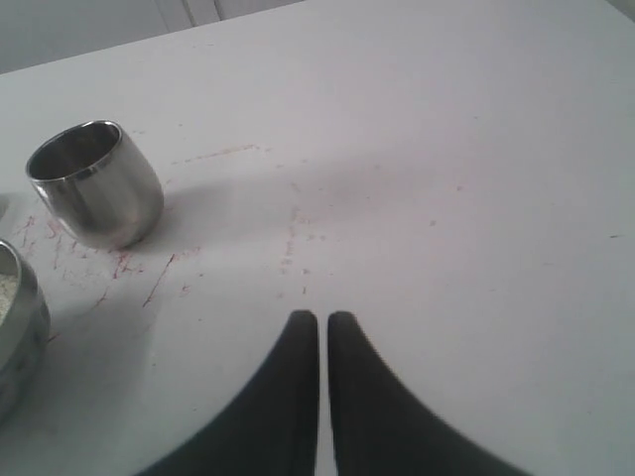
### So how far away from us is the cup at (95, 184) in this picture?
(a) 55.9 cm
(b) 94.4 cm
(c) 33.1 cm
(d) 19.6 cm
c

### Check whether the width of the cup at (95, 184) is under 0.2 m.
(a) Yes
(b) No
a

